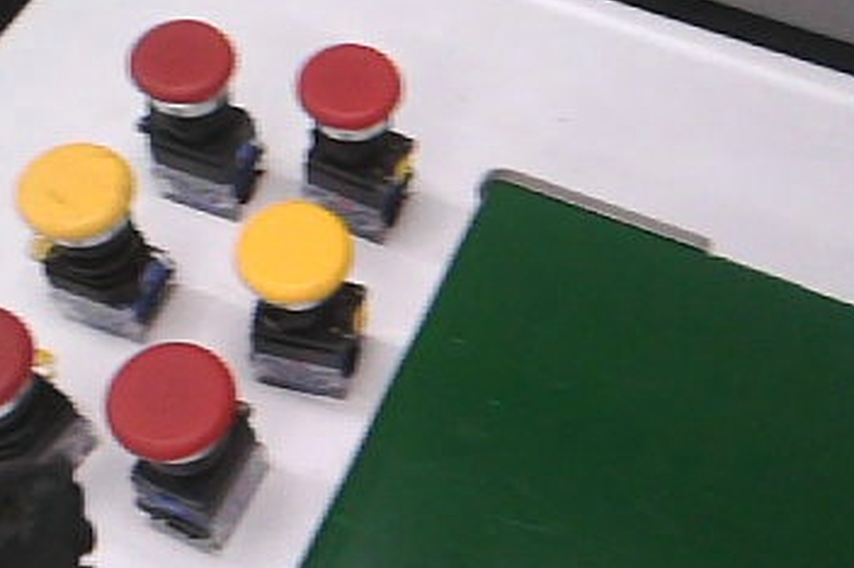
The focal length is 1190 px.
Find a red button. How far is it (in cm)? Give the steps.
Position in the image: (175, 392)
Edges: (115, 431), (228, 374)
Span in pixels = √((228 - 115)² + (431 - 374)²) = 127 px
Real span ≈ 3.5 cm
Depth = focal length × real span / span in pixels = 1190 × 3.5 / 127 = 32.8 cm
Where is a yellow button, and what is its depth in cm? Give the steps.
Position in the image: (294, 246)
Edges: (244, 228), (343, 278)
Span in pixels = √((343 - 244)² + (278 - 228)²) = 111 px
Real span ≈ 3.7 cm
Depth = focal length × real span / span in pixels = 1190 × 3.7 / 111 = 39.7 cm
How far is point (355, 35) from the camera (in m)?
0.531
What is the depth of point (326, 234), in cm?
38.1
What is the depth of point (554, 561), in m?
0.333
